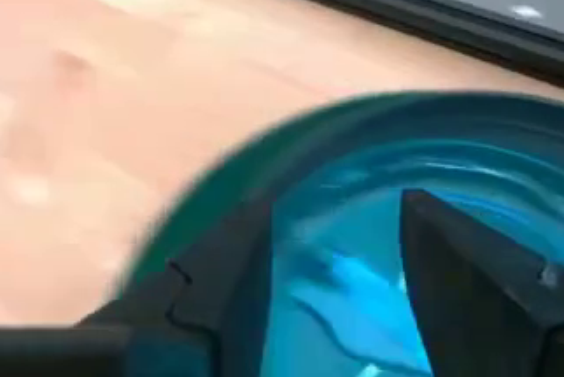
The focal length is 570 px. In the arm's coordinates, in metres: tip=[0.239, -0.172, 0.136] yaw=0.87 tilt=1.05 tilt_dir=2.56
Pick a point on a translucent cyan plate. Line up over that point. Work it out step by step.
Translucent cyan plate: at (540, 199)
Where the gripper would land: (376, 361)
Error right in the picture ≈ 0.065 m
Error up in the picture ≈ 0.051 m
Picture right, in the arm's axes = (cos(yaw), sin(yaw)) = (cos(0.87), sin(0.87)) = (0.645, 0.764)
Picture up, in the arm's axes = (-sin(yaw), cos(yaw)) = (-0.764, 0.645)
Move = error right × picture right + error up × picture up = 0.065 × (0.645, 0.764) + 0.051 × (-0.764, 0.645) = (0.003, 0.083) m
Goal = tip + move = (0.239, -0.172) + (0.003, 0.083) = (0.242, -0.089) m
Length of the move = √(0.003² + 0.083²) = 0.083 m
Lined up before moving (within 0.02 m)? 0.083 ≥ 0.02, so no
